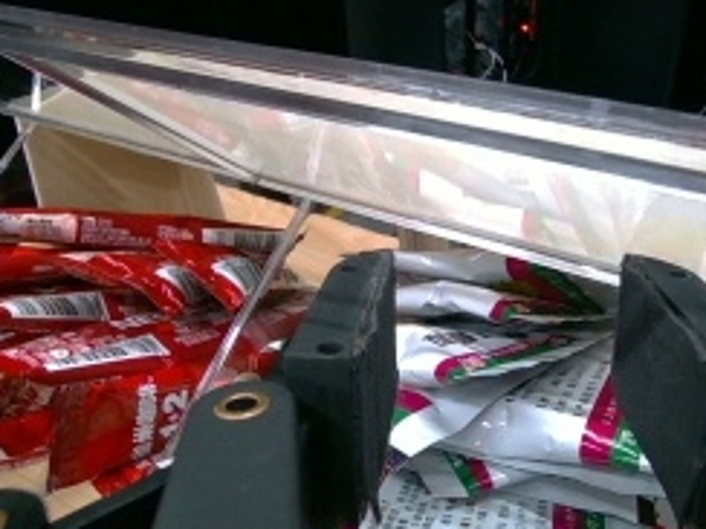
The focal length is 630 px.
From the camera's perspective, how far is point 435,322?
170 millimetres

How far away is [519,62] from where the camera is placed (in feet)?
6.318

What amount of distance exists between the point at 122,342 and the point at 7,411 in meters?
0.030

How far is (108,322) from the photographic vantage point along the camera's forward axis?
0.207 m

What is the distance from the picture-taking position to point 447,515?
14.7 centimetres

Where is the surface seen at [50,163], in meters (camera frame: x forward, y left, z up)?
(0.267, 0.115, 0.039)

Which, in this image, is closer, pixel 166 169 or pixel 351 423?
pixel 351 423

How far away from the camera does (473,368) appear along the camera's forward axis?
0.466 feet

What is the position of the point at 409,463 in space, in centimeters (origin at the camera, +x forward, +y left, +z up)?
(16.2, -1.5, -5.2)

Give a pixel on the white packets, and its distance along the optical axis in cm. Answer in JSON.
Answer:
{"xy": [525, 426], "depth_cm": 14.5}

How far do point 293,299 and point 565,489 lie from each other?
0.389 ft

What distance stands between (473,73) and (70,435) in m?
1.830

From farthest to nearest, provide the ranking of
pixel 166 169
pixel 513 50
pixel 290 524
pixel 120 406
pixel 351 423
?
pixel 513 50
pixel 166 169
pixel 120 406
pixel 351 423
pixel 290 524

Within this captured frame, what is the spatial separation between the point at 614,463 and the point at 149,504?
103 mm

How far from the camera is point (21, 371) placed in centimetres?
15.9

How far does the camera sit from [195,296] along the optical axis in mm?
195

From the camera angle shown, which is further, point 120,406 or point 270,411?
point 120,406

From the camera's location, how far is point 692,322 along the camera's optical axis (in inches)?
2.90
